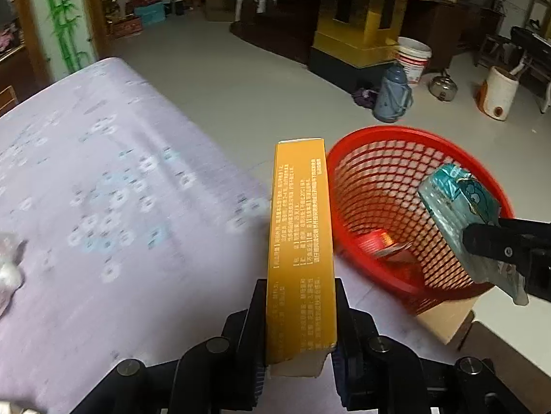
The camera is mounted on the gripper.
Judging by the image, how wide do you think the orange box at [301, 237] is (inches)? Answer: 0.9 inches
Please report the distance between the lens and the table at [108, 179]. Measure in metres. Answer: 0.284 metres
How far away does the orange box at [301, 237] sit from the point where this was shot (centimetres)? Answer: 10.9 centimetres
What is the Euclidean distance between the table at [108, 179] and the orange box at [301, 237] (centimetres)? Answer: 28.2 centimetres
